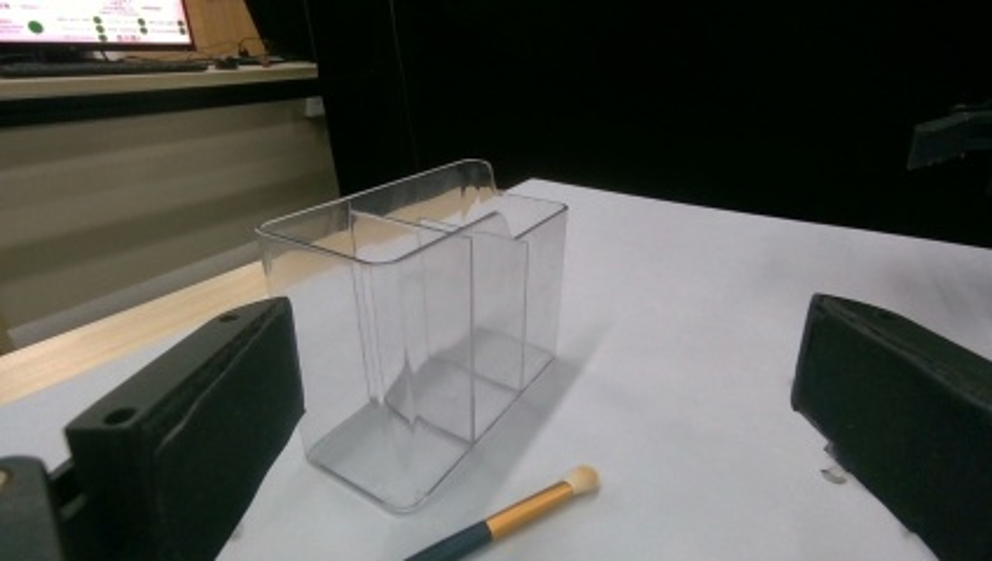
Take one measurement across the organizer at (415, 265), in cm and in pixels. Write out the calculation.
Actual size ≈ 12.0 cm
Edges: (402, 181), (462, 455)
Size in the image = sqrt((462 - 402)^2 + (455 - 181)^2) = 280 px
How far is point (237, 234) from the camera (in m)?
1.541
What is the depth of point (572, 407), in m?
0.239
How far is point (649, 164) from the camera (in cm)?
117.2
